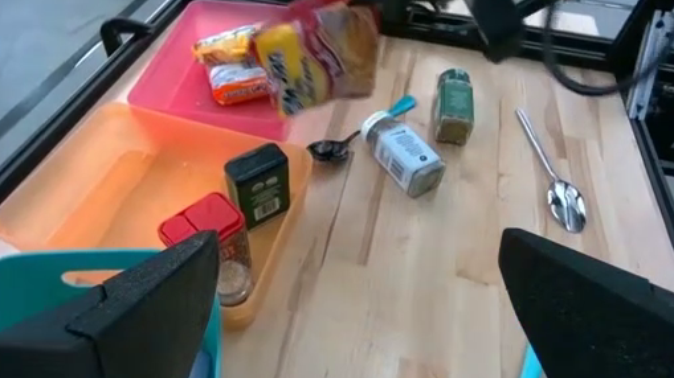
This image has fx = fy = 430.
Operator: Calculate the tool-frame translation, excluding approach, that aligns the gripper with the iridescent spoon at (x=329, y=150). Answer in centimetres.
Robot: 0.4 cm to the left; 9.9 cm down
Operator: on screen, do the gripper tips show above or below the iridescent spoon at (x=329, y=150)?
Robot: below
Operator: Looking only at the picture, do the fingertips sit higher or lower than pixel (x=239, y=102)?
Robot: lower
